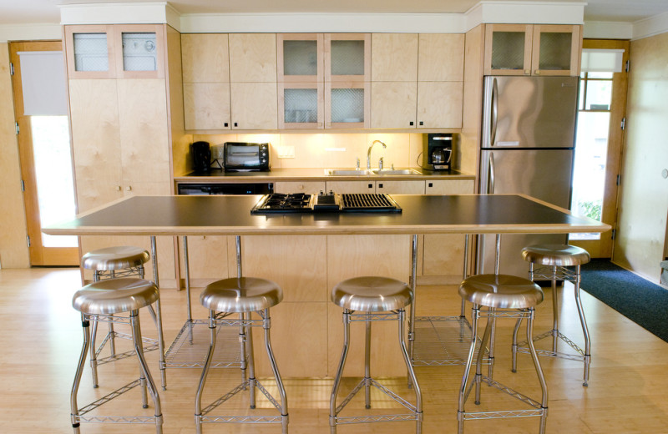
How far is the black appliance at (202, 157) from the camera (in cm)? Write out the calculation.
Opposite edges: (199, 141), (203, 173)
Real size ≈ 30.8 cm
Size in the image = sqrt((203 - 199)^2 + (173 - 141)^2) = 32 px
Focal length ≈ 530 px
Depth = focal length * real size / size in the image = 530 * 30.8 / 32 = 510.1 cm
